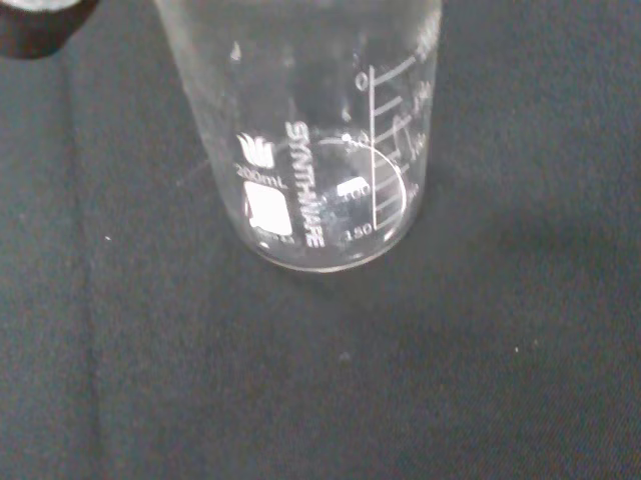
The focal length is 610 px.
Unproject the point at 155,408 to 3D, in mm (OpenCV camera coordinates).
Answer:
(-45, 45, 164)

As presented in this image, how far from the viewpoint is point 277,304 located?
17.9 cm

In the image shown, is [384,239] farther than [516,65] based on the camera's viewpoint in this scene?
No

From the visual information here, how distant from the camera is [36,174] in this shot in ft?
0.71

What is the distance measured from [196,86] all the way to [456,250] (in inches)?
3.58

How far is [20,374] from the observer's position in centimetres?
17.2

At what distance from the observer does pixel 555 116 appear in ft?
0.70

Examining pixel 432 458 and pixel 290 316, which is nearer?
pixel 432 458

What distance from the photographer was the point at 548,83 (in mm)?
225

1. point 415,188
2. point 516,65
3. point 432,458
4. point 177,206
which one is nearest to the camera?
point 432,458

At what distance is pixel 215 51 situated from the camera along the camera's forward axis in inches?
5.05

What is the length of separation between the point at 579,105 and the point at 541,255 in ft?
0.22

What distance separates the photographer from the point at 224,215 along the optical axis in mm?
200

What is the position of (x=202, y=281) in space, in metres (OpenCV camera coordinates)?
(-0.037, 0.012, 0.186)

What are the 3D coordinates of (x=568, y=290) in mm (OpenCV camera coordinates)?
(70, 14, 175)

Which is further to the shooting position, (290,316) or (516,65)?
(516,65)

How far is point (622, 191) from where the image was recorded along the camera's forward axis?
0.638 ft

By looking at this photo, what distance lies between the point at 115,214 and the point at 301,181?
8.2cm

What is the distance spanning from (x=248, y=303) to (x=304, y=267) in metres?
0.02

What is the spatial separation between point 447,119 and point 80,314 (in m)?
0.14

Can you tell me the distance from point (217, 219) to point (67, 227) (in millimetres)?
49

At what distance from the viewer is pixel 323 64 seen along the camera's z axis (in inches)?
4.92

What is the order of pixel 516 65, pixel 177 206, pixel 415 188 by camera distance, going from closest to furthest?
pixel 415 188
pixel 177 206
pixel 516 65
